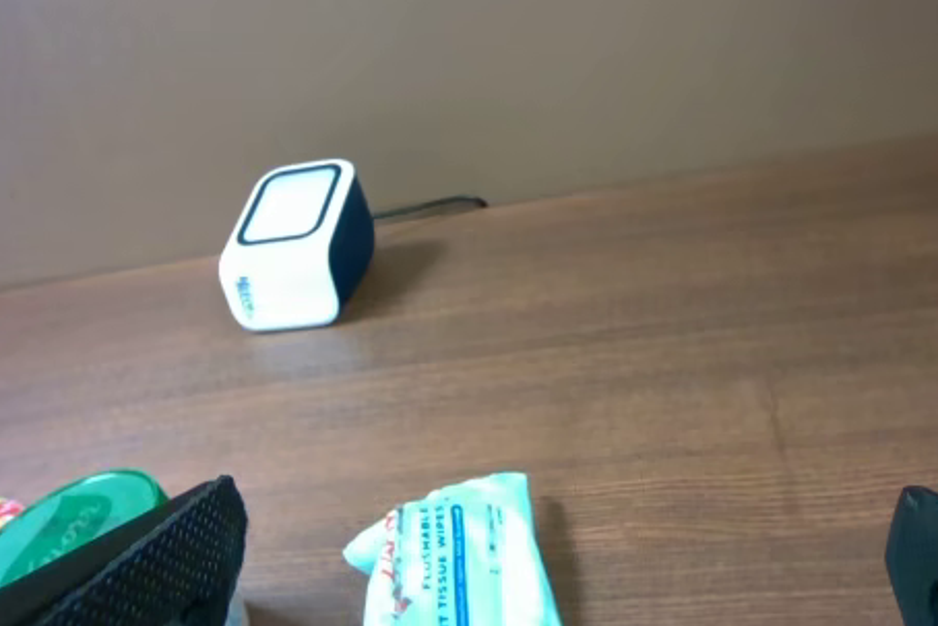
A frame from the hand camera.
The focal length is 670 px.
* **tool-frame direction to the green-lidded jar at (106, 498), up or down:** Down.
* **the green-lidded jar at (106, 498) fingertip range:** 23.0 centimetres.
